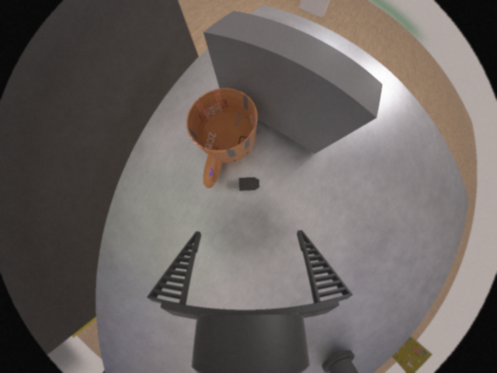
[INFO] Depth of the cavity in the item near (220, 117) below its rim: 6 cm
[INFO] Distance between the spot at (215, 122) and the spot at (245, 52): 12 cm
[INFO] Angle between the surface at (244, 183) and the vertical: 90 degrees
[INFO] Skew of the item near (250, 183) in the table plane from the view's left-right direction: 3 degrees
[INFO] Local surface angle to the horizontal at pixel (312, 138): 90 degrees
